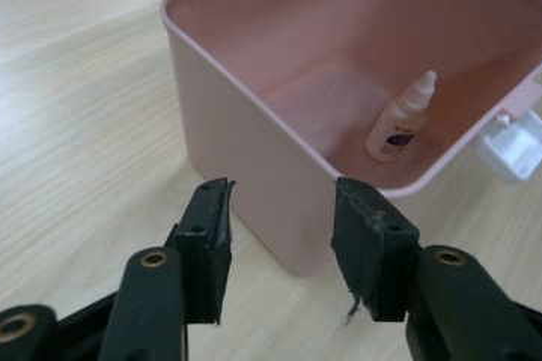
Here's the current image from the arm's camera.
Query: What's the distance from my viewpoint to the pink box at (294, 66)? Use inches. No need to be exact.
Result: It's roughly 13 inches from the lens.
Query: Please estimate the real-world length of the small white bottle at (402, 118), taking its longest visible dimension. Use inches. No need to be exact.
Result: 3 inches or so.
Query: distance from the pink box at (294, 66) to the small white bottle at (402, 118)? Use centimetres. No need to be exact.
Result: 12 centimetres or so.
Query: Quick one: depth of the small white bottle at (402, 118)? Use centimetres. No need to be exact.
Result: Maybe 25 centimetres.
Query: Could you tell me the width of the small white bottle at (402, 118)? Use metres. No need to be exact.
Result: Around 0.03 metres across.
